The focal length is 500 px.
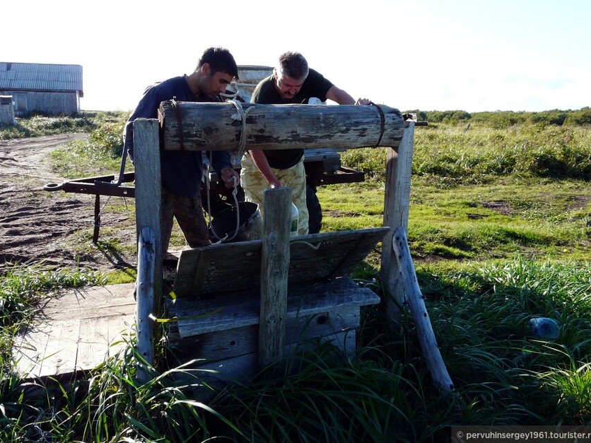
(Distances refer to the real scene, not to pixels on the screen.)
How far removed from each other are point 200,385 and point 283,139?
1.46m

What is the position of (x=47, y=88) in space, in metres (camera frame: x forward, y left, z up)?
(36.89, 18.18, 9.73)

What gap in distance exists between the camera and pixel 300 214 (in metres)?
4.77

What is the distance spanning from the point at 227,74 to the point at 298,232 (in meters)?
1.71

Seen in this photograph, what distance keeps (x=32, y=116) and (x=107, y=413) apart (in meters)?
36.1

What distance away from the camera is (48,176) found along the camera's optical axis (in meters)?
11.6

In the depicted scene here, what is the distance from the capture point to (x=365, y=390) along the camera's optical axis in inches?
109

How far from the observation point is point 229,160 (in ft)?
14.1

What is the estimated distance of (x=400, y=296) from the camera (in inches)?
144

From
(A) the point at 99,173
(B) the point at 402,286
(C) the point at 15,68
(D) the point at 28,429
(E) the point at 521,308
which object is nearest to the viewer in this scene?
(D) the point at 28,429

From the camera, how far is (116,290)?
451 centimetres

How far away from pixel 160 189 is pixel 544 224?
6825 mm

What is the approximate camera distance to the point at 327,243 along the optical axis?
9.85 ft

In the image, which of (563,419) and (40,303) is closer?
(563,419)

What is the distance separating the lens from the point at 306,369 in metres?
2.82

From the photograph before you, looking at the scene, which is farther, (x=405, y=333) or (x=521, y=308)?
(x=521, y=308)

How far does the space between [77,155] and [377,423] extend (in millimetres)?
14749

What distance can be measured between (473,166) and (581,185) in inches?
100

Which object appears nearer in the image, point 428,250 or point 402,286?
point 402,286

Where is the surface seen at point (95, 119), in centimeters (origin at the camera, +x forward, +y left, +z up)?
(3232, 1288, 655)

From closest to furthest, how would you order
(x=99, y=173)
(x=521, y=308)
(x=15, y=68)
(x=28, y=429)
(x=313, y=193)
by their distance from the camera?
(x=28, y=429) → (x=521, y=308) → (x=313, y=193) → (x=99, y=173) → (x=15, y=68)

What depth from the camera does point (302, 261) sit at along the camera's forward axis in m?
3.13

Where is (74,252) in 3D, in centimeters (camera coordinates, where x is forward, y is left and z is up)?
(594, 261, -37)
